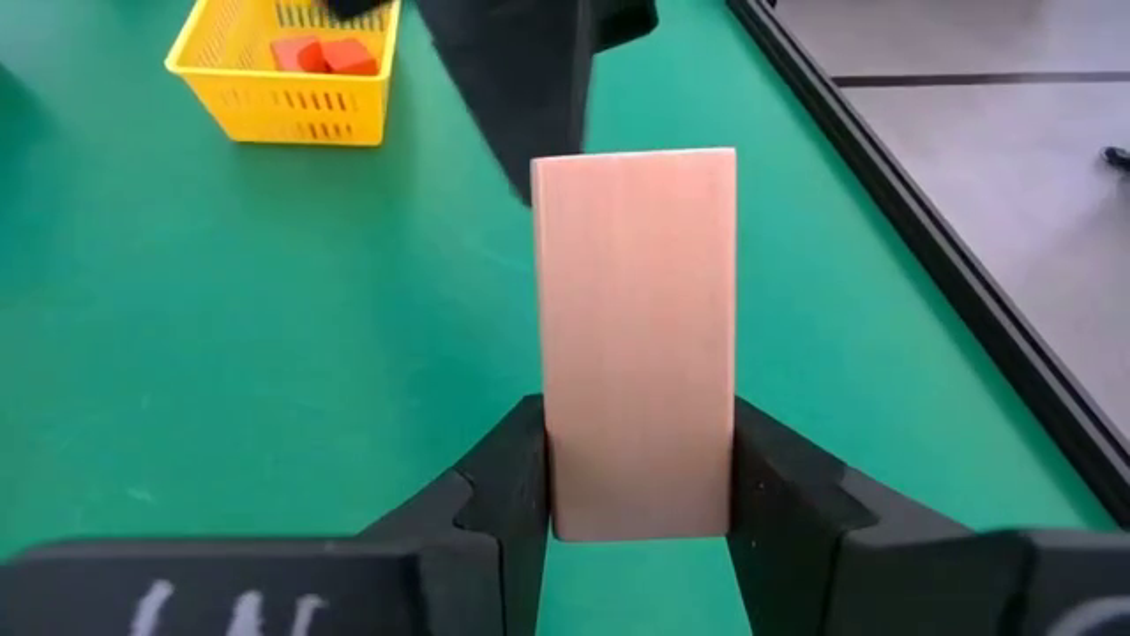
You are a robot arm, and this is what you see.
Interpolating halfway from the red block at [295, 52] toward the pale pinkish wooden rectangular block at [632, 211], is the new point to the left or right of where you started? right
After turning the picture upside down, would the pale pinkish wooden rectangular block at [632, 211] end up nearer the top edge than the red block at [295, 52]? yes
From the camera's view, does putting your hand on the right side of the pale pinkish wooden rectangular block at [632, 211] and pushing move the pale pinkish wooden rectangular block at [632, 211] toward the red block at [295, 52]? yes
